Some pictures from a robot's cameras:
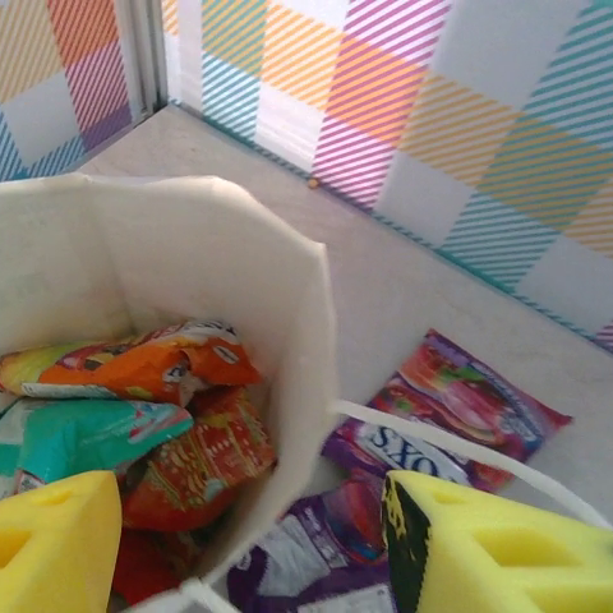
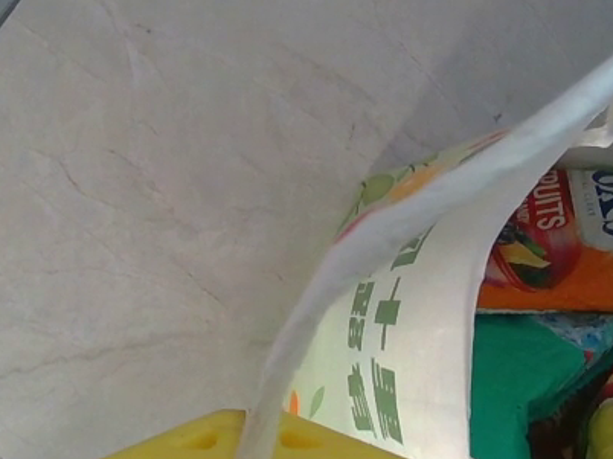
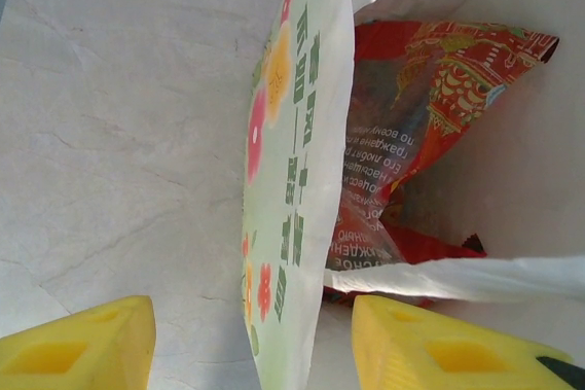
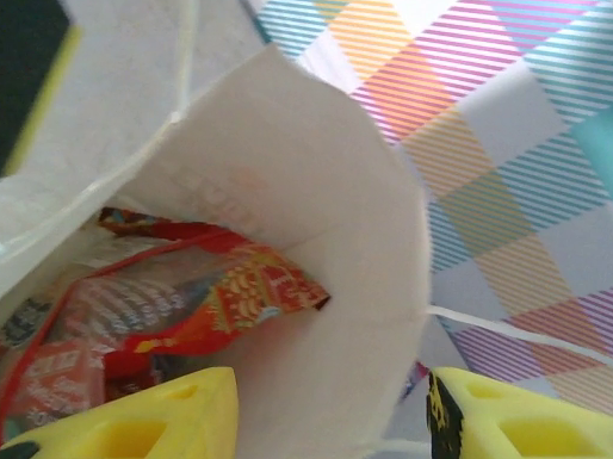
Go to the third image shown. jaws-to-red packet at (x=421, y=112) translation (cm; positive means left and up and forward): -9, +1, +13
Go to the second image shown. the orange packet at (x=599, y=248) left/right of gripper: right
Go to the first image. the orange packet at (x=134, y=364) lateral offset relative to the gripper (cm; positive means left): +6
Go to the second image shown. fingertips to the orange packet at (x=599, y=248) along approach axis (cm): 12
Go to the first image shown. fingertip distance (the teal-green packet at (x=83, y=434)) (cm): 16
